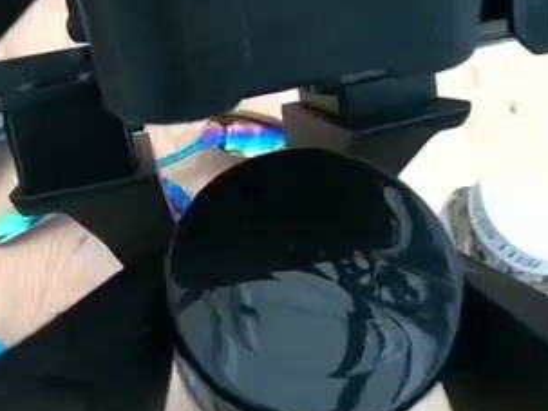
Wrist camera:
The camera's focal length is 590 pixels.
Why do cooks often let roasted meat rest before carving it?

Resting helps the meat hold on to its juices when it is cut.

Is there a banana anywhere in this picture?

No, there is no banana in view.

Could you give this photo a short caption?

Gripper over a glossy, dark round object

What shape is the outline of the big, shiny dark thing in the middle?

Its outline is round.

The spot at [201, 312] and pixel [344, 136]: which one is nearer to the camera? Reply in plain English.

The spot at [201, 312] is closer to the camera.

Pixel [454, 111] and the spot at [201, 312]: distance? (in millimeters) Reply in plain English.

Just about 80 millimeters.

